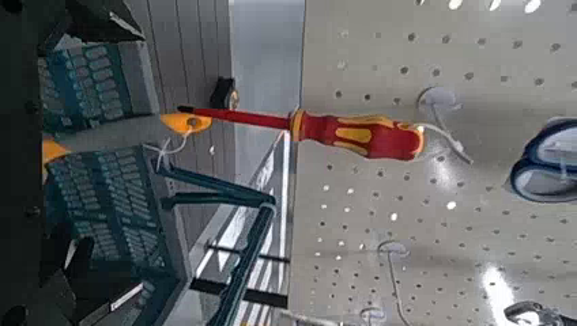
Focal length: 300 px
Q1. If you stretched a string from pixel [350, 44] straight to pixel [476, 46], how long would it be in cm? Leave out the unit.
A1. 10.9

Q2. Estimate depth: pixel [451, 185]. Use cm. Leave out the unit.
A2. 32.5

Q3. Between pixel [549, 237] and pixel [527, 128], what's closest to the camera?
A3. pixel [527, 128]

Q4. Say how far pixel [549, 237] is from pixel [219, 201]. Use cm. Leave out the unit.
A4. 37.0

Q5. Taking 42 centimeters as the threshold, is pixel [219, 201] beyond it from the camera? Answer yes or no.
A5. No.

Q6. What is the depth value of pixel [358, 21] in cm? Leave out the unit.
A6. 26.4

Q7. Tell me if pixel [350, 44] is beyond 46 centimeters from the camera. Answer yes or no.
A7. No.

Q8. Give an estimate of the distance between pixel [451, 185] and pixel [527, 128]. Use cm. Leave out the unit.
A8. 8.8

